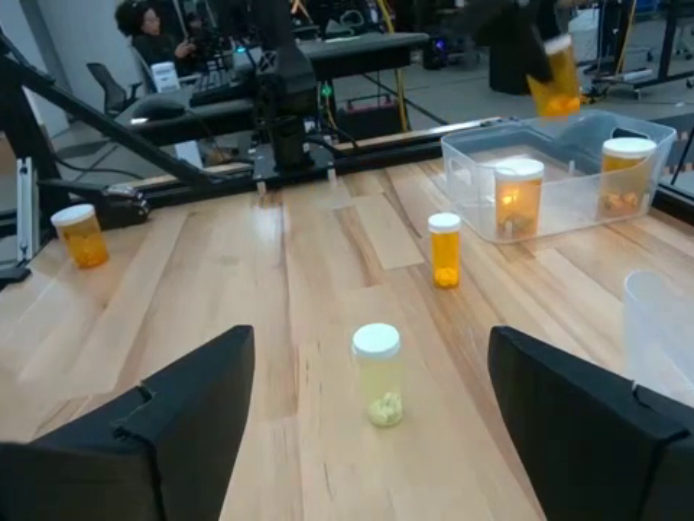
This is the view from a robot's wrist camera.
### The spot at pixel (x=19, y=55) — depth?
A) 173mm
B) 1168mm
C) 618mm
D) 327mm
C

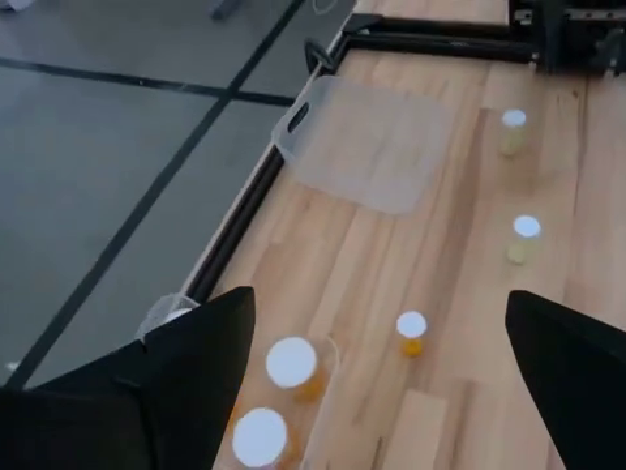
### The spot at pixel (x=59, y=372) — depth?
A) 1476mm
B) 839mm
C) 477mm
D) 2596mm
A

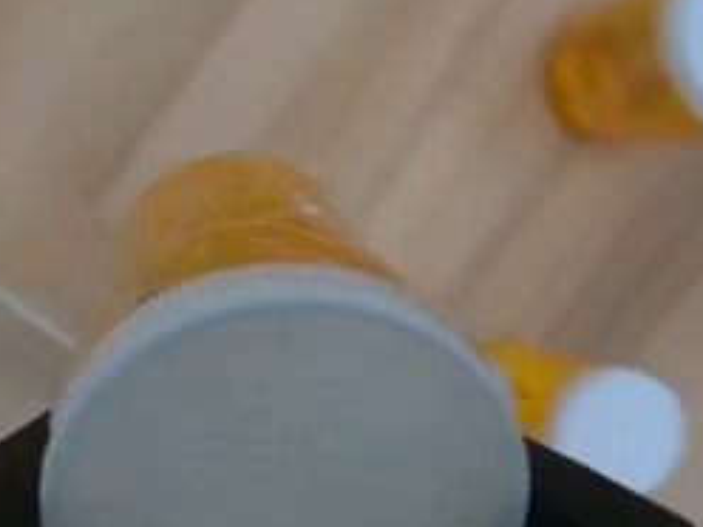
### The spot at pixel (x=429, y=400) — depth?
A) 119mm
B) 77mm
B

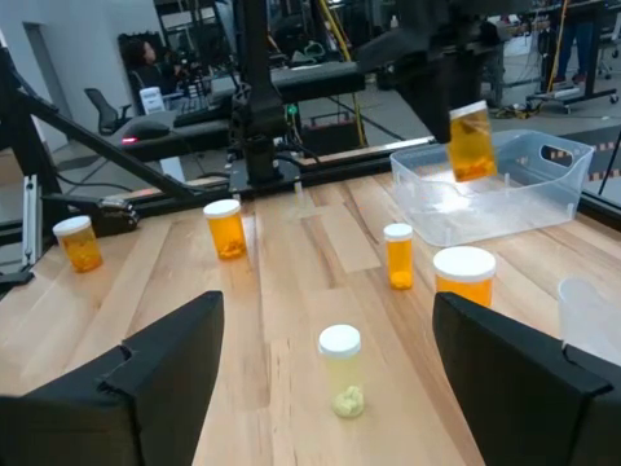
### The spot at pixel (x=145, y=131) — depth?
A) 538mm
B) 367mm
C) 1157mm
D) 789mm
C

